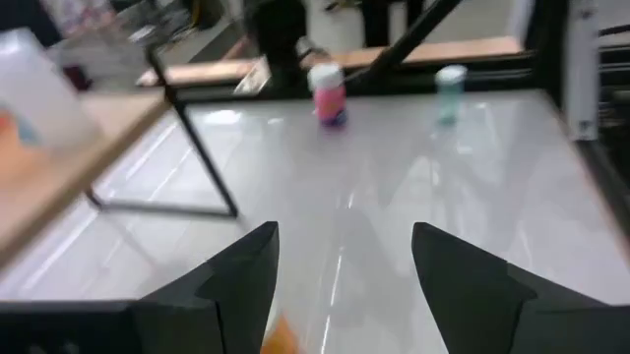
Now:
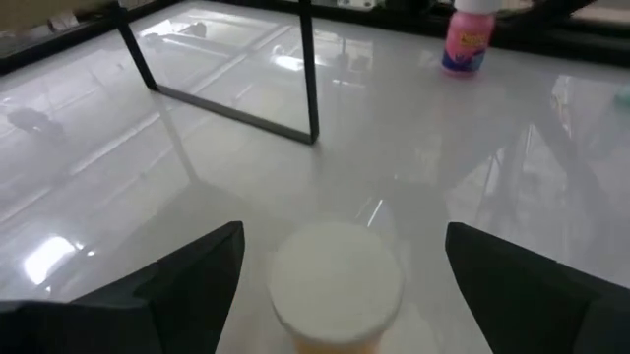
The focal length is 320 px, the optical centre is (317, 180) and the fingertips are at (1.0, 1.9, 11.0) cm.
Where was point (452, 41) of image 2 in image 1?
[319, 110]
